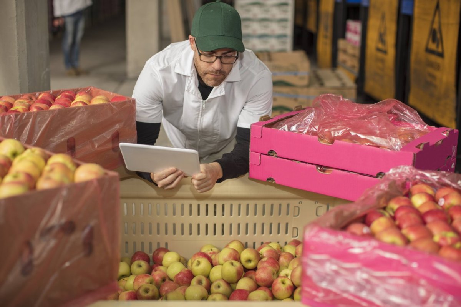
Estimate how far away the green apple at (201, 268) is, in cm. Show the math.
Edges: (190, 267), (211, 267)
True size: about 9.5 cm
Size in pixels = 211 - 190 = 21 px
Focal length: about 530 px
Distance = focal length * true size / size in pixels = 530 * 9.5 / 21 = 239.8 cm
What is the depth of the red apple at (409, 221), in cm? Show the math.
Edges: (396, 222), (421, 217)
True size: about 7.0 cm
Size in pixels = sqrt((421 - 396)^2 + (222 - 217)^2) = 25 px
Distance = focal length * true size / size in pixels = 530 * 7.0 / 25 = 148.4 cm
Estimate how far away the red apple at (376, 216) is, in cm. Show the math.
Edges: (364, 222), (384, 211)
True size: about 6.6 cm
Size in pixels = sqrt((384 - 364)^2 + (222 - 211)^2) = 23 px
Distance = focal length * true size / size in pixels = 530 * 6.6 / 23 = 152.1 cm
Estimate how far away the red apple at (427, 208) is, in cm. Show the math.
Edges: (418, 209), (437, 204)
True size: about 6.0 cm
Size in pixels = sqrt((437 - 418)^2 + (209 - 204)^2) = 20 px
Distance = focal length * true size / size in pixels = 530 * 6.0 / 20 = 159.0 cm
